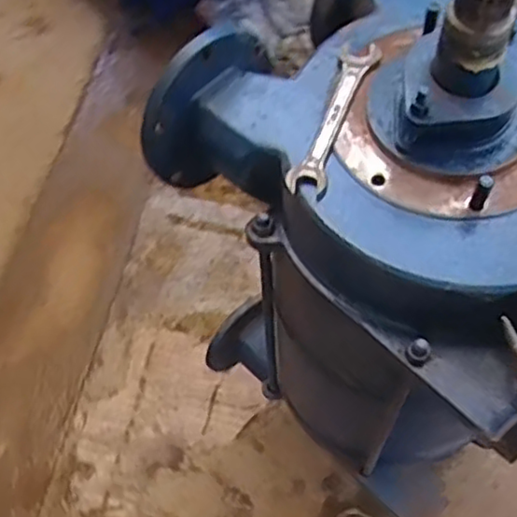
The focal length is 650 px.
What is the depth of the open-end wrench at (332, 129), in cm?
68.7
